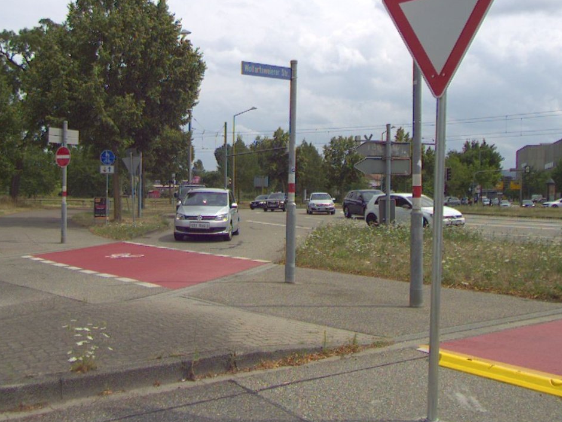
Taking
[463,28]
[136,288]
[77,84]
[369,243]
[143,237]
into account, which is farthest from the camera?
[77,84]

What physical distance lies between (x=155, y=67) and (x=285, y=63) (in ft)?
55.9

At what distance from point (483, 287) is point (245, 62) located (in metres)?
4.91

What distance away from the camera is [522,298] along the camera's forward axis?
8.70 metres

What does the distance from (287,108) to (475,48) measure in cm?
613

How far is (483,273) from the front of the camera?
10.3m

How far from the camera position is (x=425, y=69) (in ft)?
13.2

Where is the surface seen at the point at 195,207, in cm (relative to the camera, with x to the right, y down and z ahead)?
(-272, -10, 1851)

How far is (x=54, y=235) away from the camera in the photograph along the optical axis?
17.1 metres

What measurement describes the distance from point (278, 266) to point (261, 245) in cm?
410

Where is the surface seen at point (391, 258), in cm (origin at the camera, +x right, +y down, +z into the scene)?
(211, 90, 1216)

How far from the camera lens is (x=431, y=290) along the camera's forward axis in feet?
30.1

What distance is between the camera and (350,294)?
8.51 metres

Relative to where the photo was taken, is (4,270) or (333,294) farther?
(4,270)

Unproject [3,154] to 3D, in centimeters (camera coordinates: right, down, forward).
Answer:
(-1777, -342, 3552)

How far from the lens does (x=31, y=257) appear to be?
12240mm

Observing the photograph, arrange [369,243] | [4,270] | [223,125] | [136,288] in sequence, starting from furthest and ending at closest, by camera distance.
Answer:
[223,125]
[369,243]
[4,270]
[136,288]

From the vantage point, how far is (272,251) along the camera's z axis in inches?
554

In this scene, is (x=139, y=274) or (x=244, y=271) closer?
(x=139, y=274)

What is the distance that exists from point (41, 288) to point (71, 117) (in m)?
17.3

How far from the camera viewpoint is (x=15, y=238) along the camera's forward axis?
16.0m

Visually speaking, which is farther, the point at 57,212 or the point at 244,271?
the point at 57,212

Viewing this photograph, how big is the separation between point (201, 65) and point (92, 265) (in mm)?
18165
